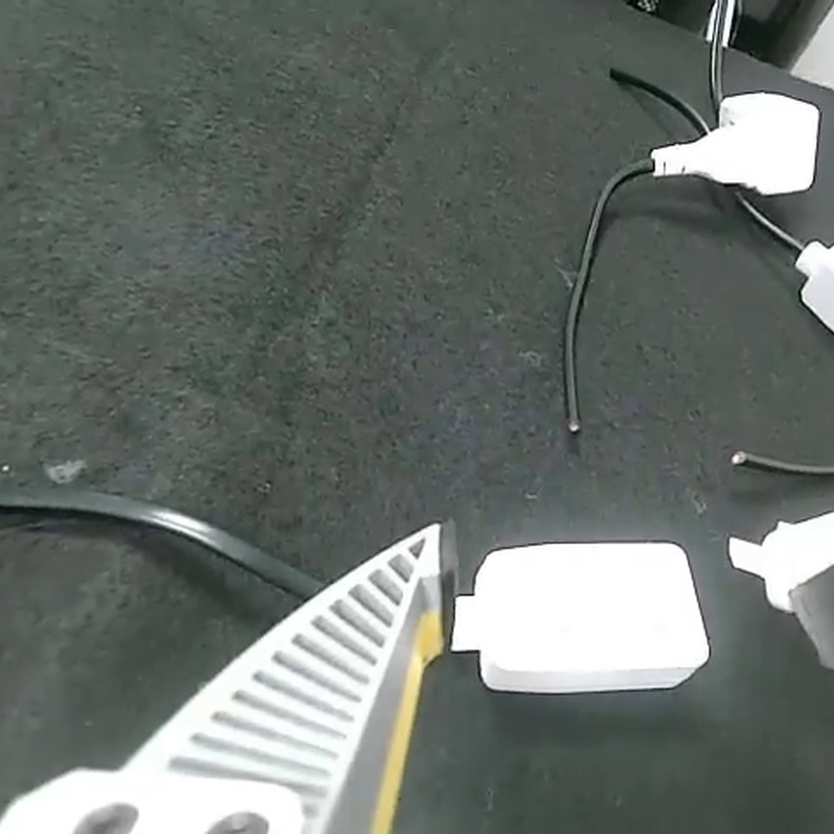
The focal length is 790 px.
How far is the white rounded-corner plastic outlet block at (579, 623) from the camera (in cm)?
17.9
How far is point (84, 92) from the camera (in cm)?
24.3
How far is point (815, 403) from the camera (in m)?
0.261
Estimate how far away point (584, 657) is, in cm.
17.5
